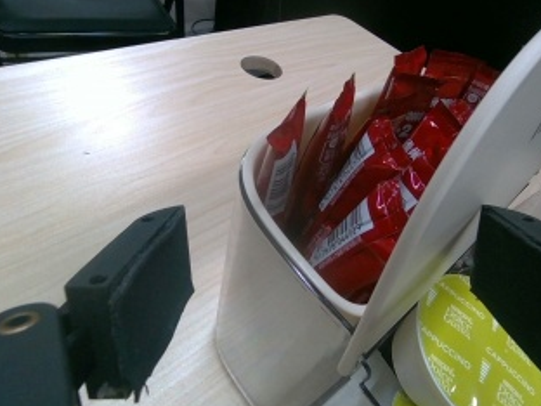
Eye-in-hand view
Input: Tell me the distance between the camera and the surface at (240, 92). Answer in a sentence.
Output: Along the camera's viewing axis, the surface at (240, 92) is 39.3 cm out.
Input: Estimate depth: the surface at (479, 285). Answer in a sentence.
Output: Looking through the camera, the surface at (479, 285) is about 8.4 cm away.
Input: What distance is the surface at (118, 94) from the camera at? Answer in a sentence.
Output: The surface at (118, 94) sits 35.0 cm from the camera.
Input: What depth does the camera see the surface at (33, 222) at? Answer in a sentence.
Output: Seen from the camera, the surface at (33, 222) lies at a depth of 25.0 cm.
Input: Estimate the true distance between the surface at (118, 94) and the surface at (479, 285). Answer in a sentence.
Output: A straight line from the surface at (118, 94) to the surface at (479, 285) would be 34.5 cm long.
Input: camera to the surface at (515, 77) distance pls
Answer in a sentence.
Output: From the viewpoint of this photo, the surface at (515, 77) is 5.6 cm away.
